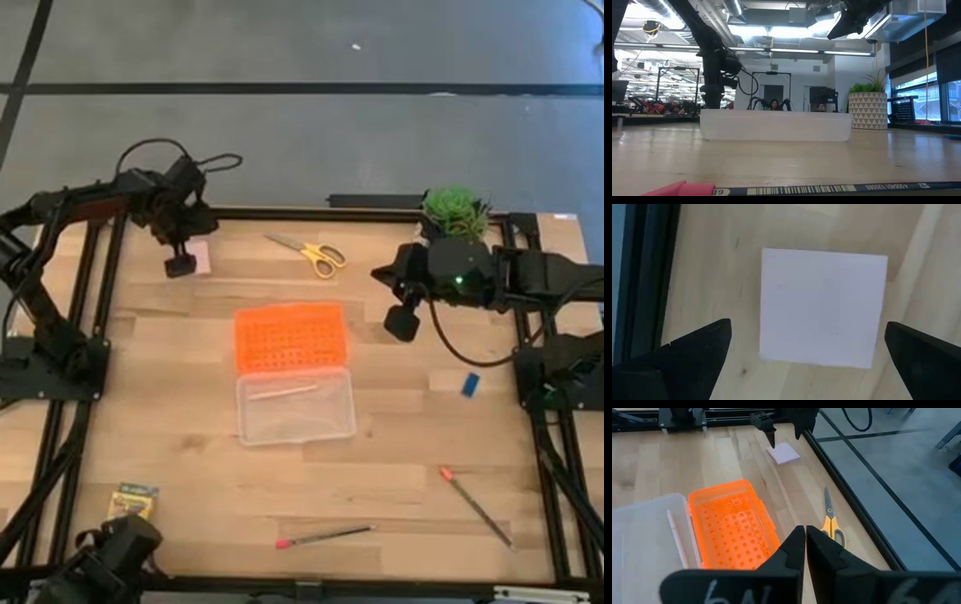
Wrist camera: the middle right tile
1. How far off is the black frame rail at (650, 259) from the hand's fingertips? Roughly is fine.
Distance is 0.11 metres.
